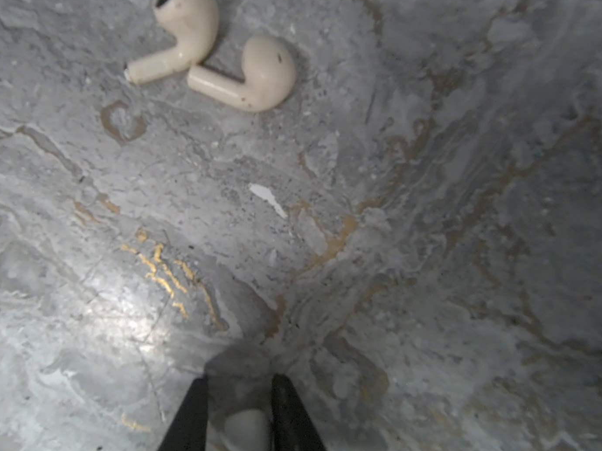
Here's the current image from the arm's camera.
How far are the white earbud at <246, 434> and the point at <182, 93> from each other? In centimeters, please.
10.2
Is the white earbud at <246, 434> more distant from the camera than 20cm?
no
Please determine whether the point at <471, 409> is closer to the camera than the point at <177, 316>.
no
